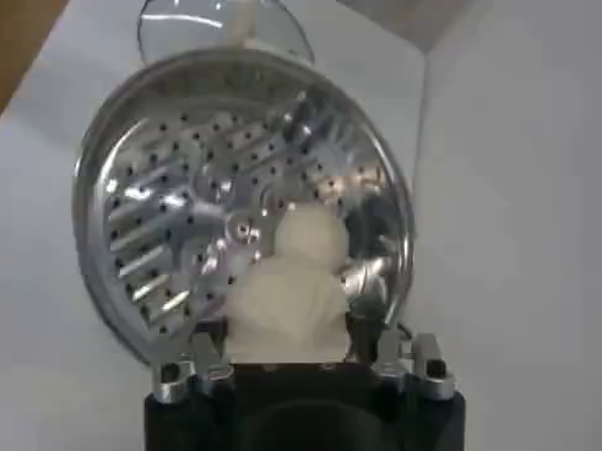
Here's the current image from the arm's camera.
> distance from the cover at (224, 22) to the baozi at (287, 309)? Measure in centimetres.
roughly 57.6 centimetres
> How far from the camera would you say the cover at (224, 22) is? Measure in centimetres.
roughly 62.9 centimetres
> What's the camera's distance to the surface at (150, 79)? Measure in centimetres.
roughly 31.3 centimetres
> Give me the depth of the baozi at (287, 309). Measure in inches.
roughly 7.8 inches
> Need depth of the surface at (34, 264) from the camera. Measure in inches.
roughly 16.6 inches
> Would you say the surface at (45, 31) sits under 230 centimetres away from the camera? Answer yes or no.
yes
